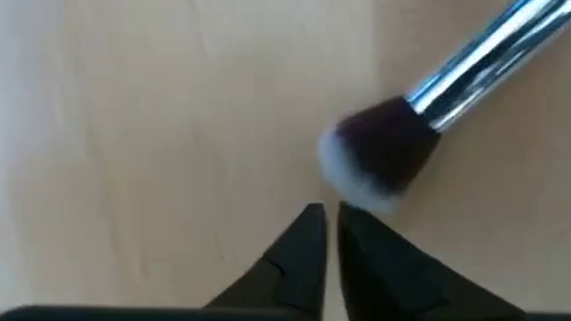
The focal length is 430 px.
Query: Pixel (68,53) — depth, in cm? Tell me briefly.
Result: From where the picture was taken, pixel (68,53) is about 13.1 centimeters away.
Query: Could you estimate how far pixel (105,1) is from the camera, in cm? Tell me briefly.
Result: Along the camera's viewing axis, pixel (105,1) is 12.3 centimeters out.
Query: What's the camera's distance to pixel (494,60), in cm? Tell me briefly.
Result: From where the picture was taken, pixel (494,60) is about 9.6 centimeters away.
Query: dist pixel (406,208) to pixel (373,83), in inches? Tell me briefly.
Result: The segment joining pixel (406,208) and pixel (373,83) has a length of 1.4 inches.
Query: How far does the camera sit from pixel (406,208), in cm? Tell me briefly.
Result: The depth of pixel (406,208) is 11.4 centimeters.
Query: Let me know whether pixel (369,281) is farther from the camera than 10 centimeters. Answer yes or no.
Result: no
